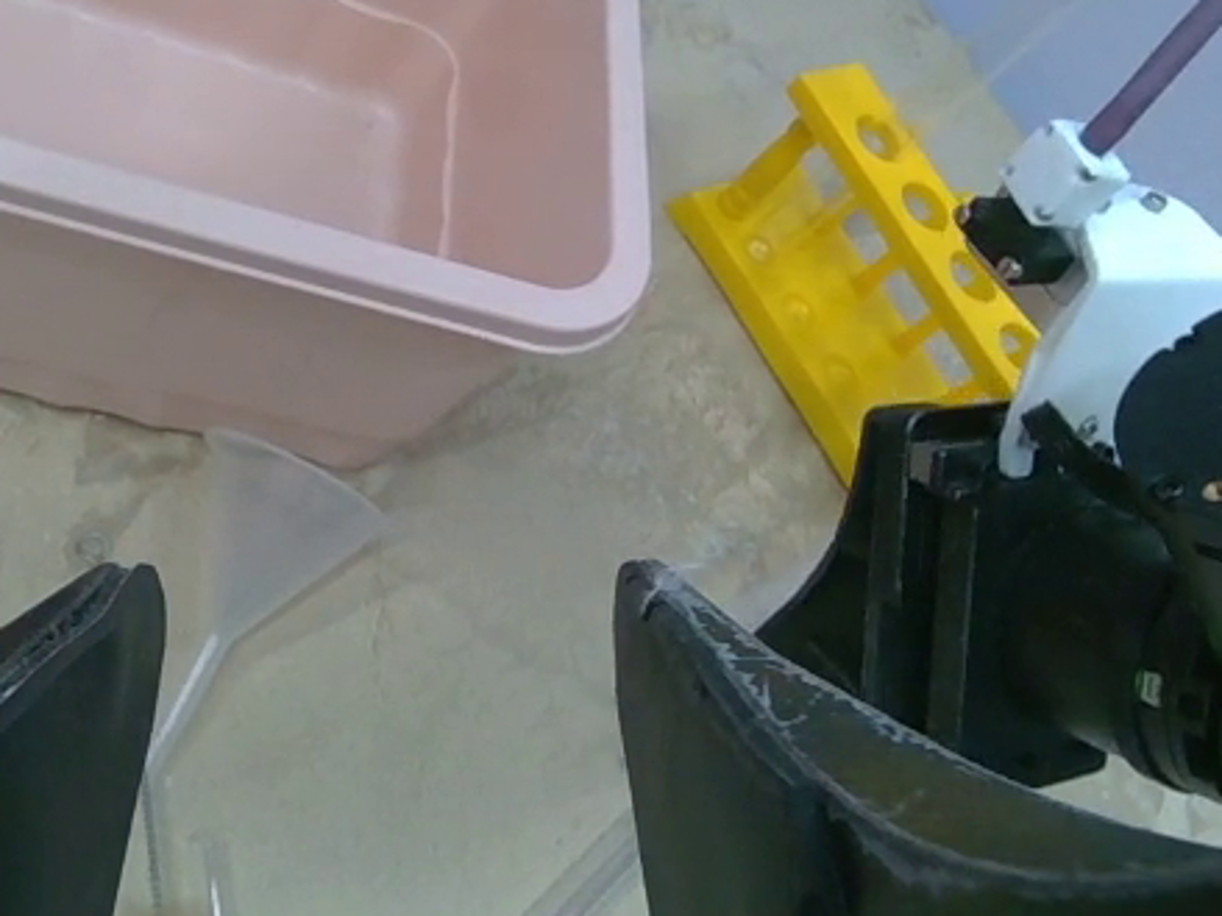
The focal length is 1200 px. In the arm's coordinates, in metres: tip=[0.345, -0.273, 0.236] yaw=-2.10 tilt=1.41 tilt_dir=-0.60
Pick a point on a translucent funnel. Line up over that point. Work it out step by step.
Translucent funnel: at (293, 522)
Spot straight below the gripper: (113, 887)
Gap right in the image ≈ 0.041 m
Gap up in the image ≈ 0.113 m
Image right, in the arm's axes = (cos(yaw), sin(yaw)) = (cos(-2.10), sin(-2.10)) = (-0.505, -0.863)
Image up, in the arm's axes = (-sin(yaw), cos(yaw)) = (0.863, -0.505)
Move = gap right × image right + gap up × image up = 0.041 × (-0.505, -0.863) + 0.113 × (0.863, -0.505) = (0.077, -0.092) m
Target = tip + move = (0.345, -0.273) + (0.077, -0.092) = (0.422, -0.365) m
Length of the move = √(0.077² + (-0.092)²) = 0.120 m
Lined up before moving (within 0.02 m)? 0.120 ≥ 0.02, so no
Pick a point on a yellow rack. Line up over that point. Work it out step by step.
Yellow rack: at (883, 321)
Spot straight below the gripper: (113, 887)
Gap right in the image ≈ 0.296 m
Gap up in the image ≈ 0.248 m
Image right, in the arm's axes = (cos(yaw), sin(yaw)) = (cos(-2.10), sin(-2.10)) = (-0.505, -0.863)
Image up, in the arm's axes = (-sin(yaw), cos(yaw)) = (0.863, -0.505)
Move = gap right × image right + gap up × image up = 0.296 × (-0.505, -0.863) + 0.248 × (0.863, -0.505) = (0.065, -0.381) m
Target = tip + move = (0.345, -0.273) + (0.065, -0.381) = (0.410, -0.654) m
Length of the move = √(0.065² + (-0.381)²) = 0.387 m
Lined up before moving (within 0.02 m)? 0.387 ≥ 0.02, so no
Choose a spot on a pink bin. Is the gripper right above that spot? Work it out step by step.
Pink bin: at (40, 54)
Spot straight below the gripper: (113, 887)
Gap right in the image ≈ -0.068 m
Gap up in the image ≈ 0.273 m
Image right, in the arm's axes = (cos(yaw), sin(yaw)) = (cos(-2.10), sin(-2.10)) = (-0.505, -0.863)
Image up, in the arm's axes = (-sin(yaw), cos(yaw)) = (0.863, -0.505)
Move = gap right × image right + gap up × image up = -0.068 × (-0.505, -0.863) + 0.273 × (0.863, -0.505) = (0.270, -0.079) m
Target = tip + move = (0.345, -0.273) + (0.270, -0.079) = (0.615, -0.352) m
Length of the move = √(0.270² + (-0.079)²) = 0.281 m
Lined up (within 0.02 m)? 0.281 ≥ 0.02, so no
